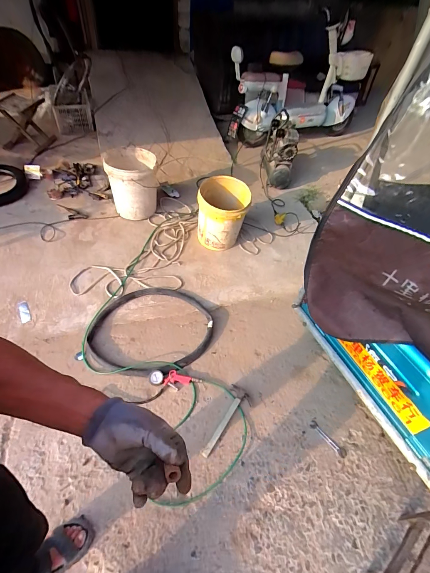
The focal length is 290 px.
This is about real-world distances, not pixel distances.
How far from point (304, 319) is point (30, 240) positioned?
1.65 m

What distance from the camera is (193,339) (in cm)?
157.3

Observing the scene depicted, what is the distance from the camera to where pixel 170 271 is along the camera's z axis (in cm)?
179.9

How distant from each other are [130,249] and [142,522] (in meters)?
1.39

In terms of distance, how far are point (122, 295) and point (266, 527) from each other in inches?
49.49

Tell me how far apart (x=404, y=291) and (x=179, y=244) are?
4.596 ft

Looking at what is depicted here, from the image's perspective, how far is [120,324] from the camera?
1.58 m

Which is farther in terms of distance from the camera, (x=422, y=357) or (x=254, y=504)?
(x=254, y=504)

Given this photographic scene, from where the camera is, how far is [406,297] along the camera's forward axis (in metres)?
0.86

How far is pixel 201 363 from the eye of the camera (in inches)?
57.91

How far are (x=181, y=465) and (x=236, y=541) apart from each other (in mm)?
919

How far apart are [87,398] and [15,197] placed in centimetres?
205.0

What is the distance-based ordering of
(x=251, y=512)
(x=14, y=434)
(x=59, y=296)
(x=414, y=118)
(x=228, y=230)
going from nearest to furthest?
(x=414, y=118) → (x=251, y=512) → (x=14, y=434) → (x=59, y=296) → (x=228, y=230)

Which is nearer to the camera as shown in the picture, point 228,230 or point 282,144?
point 228,230

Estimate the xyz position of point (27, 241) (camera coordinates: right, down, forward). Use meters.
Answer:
(-1.148, -0.274, 1.756)

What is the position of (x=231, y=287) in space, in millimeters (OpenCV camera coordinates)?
(107, 9, 1824)

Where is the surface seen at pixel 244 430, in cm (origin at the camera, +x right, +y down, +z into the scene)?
(13.2, 64.0, 127.2)

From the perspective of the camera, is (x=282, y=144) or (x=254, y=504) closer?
(x=254, y=504)

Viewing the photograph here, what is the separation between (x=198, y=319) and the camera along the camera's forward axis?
166.9 centimetres

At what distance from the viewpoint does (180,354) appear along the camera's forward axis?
4.930 ft

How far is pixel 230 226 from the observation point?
1769mm

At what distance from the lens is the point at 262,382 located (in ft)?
4.69

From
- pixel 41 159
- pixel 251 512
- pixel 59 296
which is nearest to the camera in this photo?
pixel 251 512
